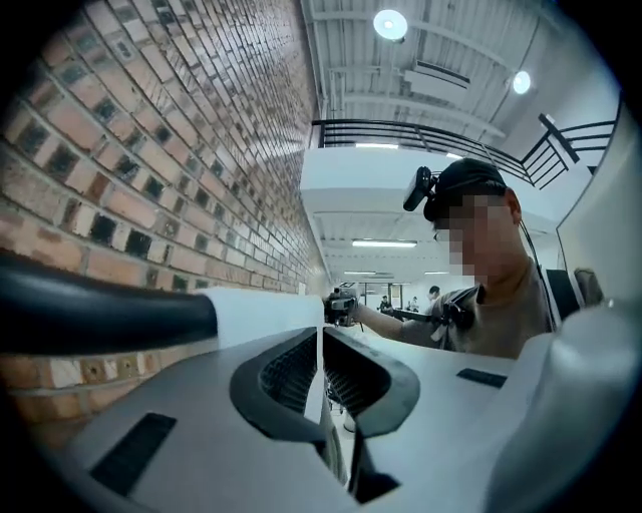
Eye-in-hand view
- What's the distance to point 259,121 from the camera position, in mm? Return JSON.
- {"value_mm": 570}
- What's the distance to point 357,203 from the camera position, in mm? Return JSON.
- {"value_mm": 1570}
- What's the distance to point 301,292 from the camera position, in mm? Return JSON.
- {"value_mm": 1527}
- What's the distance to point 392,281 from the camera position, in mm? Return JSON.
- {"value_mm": 5824}
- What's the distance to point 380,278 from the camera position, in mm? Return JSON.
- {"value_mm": 5699}
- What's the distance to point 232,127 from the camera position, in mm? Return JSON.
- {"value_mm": 409}
